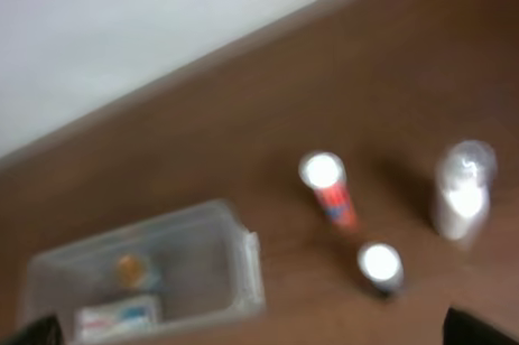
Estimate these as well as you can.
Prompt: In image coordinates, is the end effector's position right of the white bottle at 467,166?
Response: Nope

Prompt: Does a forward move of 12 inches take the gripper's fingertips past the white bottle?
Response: Yep

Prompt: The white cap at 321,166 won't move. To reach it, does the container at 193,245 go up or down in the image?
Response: Up

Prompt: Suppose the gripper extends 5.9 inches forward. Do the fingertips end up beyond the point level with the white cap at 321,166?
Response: Nope

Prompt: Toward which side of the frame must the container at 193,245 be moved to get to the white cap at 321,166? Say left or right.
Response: Right

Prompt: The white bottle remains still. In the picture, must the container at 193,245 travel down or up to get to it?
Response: Up

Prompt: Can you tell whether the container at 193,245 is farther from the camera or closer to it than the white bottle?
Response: Farther

